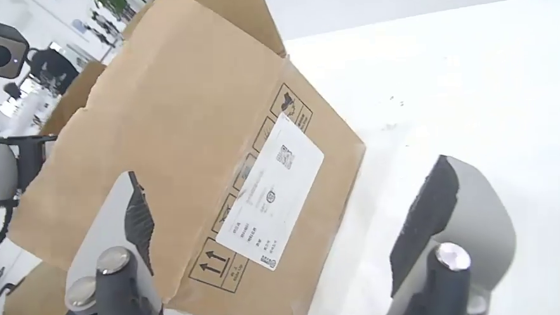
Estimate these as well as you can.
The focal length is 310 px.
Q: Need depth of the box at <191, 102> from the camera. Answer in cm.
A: 23.5
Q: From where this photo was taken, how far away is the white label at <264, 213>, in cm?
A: 26.9
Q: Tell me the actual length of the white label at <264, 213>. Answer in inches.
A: 4.9
